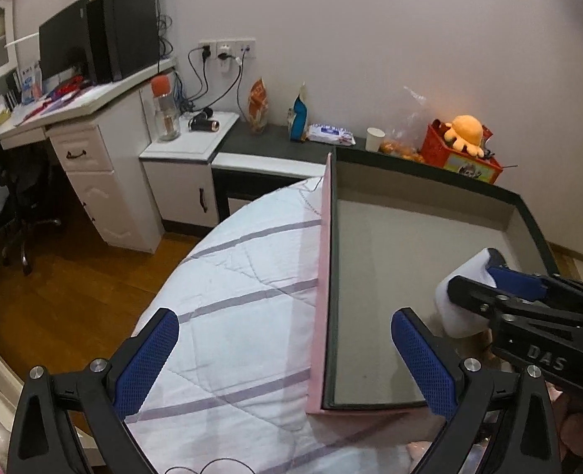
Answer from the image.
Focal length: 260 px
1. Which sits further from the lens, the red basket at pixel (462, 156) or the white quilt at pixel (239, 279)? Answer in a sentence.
Depth comparison of the white quilt at pixel (239, 279) and the red basket at pixel (462, 156): the farther is the red basket.
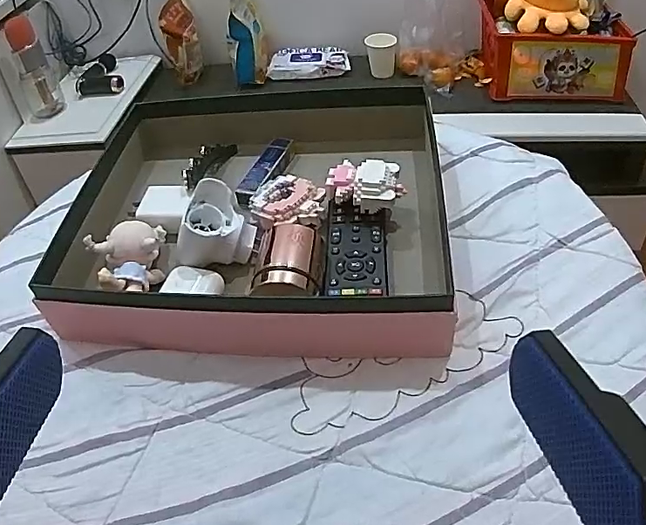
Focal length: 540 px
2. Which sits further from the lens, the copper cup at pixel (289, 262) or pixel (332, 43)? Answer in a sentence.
Depth comparison of pixel (332, 43) and the copper cup at pixel (289, 262): the farther is pixel (332, 43).
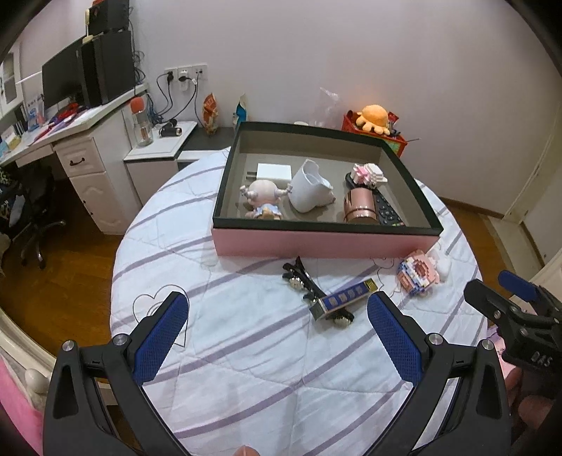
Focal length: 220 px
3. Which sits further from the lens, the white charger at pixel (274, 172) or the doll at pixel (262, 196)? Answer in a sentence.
Depth comparison of the doll at pixel (262, 196) and the white charger at pixel (274, 172): the farther is the white charger.
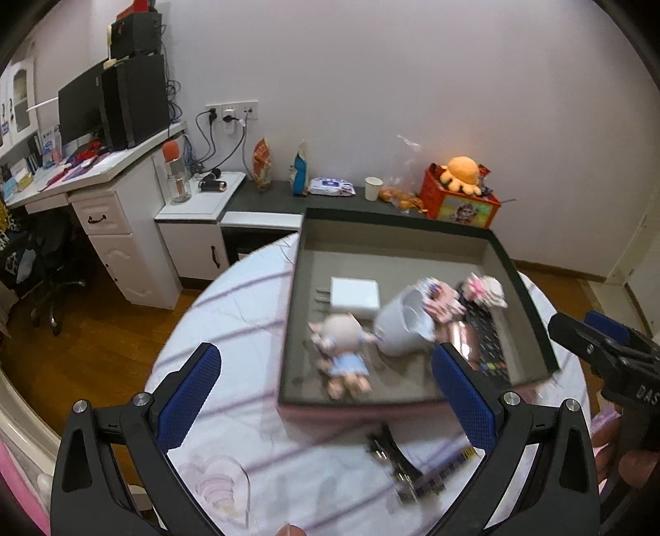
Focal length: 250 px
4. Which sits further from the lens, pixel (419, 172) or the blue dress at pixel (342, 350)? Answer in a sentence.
Depth comparison of the blue dress at pixel (342, 350) and pixel (419, 172): the farther is pixel (419, 172).
